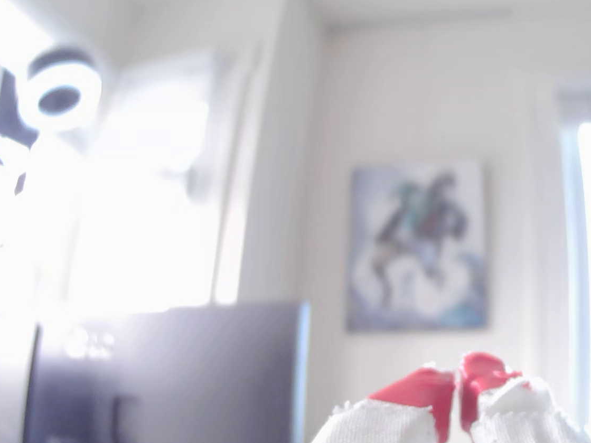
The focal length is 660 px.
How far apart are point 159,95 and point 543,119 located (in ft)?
4.839

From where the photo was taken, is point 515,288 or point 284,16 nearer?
point 515,288

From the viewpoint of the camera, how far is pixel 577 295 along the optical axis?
200.8cm

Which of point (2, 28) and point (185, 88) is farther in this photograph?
point (185, 88)

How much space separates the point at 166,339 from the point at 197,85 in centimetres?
158.8

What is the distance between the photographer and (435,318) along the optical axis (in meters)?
2.130

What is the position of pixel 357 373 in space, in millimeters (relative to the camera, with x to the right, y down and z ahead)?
(204, 513, 2160)

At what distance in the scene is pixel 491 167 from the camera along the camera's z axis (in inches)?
89.12

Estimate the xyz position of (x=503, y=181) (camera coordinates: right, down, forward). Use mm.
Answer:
(730, -144, 2223)

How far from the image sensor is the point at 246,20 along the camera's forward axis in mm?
2449

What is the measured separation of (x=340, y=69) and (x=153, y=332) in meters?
1.911

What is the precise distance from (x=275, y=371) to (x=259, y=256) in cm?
124.0

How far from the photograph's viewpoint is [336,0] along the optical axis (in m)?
2.595

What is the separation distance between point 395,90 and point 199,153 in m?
0.833

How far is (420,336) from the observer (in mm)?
2126

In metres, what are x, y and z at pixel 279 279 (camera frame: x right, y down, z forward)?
(-0.058, 0.198, 2.250)

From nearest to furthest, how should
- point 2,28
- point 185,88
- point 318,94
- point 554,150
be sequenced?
point 2,28
point 554,150
point 185,88
point 318,94

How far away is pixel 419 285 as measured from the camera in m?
2.195

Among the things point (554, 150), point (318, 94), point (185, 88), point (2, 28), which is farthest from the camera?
point (318, 94)

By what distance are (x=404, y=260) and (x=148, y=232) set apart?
910 millimetres

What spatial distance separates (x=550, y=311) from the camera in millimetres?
1993

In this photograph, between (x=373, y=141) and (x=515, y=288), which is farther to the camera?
(x=373, y=141)

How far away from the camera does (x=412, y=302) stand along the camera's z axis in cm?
218.2
